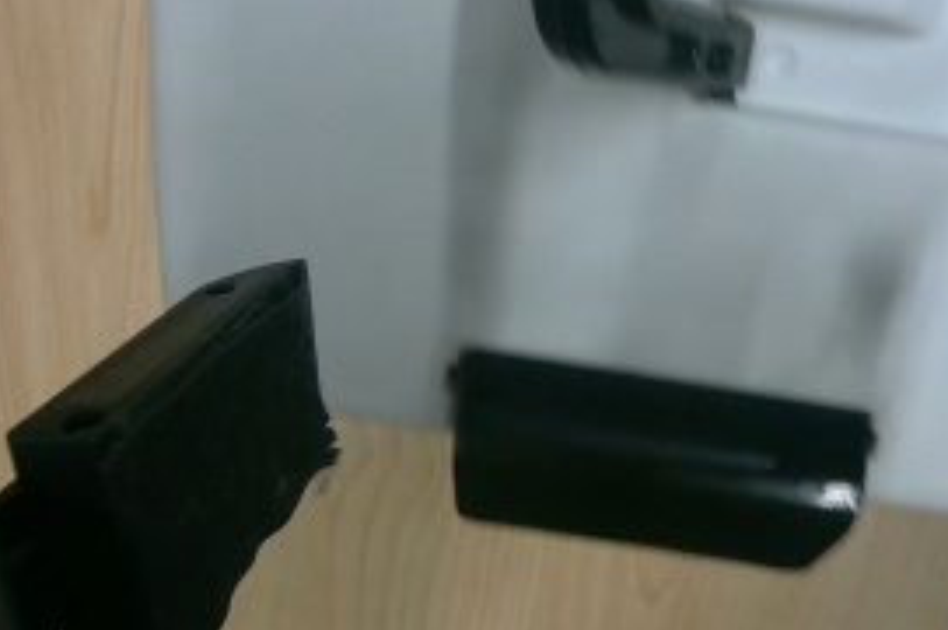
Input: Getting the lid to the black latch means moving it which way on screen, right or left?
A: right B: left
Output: A
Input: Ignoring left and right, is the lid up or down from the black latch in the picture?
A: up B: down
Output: A
